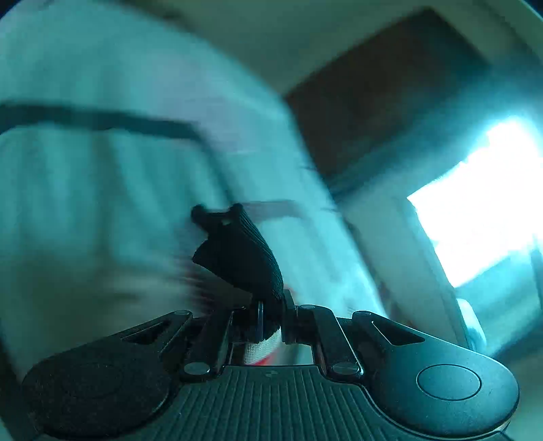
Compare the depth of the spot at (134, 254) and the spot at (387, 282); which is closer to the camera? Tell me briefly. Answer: Going with the spot at (134, 254).
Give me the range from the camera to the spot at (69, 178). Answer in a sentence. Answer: That's 4.4 inches.
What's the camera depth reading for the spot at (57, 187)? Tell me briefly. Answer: Somewhere near 4.1 inches.
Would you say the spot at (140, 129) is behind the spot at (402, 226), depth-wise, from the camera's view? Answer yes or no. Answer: no
